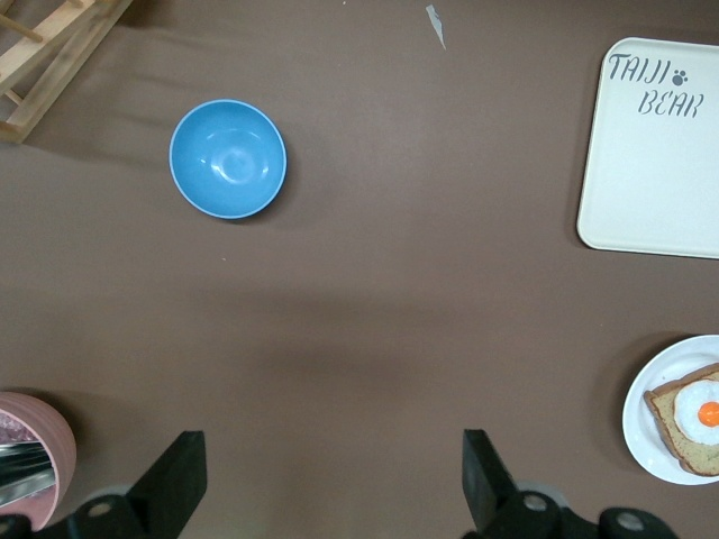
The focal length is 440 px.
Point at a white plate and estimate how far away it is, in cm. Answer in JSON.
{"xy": [694, 353], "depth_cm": 59.2}
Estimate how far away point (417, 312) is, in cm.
59.0
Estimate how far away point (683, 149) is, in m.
0.566
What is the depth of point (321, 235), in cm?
56.9
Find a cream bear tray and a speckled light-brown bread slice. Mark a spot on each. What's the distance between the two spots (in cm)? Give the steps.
Cream bear tray: at (649, 195), depth ≈ 57.4 cm
Speckled light-brown bread slice: at (698, 457), depth ≈ 57.6 cm
Offset in the image plane ≈ 35.5 cm
Depth offset = 57.6 − 57.4 = 0.2 cm
Distance = √(offset in the image plane² + depth offset²) = √(35.5² + 0.2²) = 35.5 cm
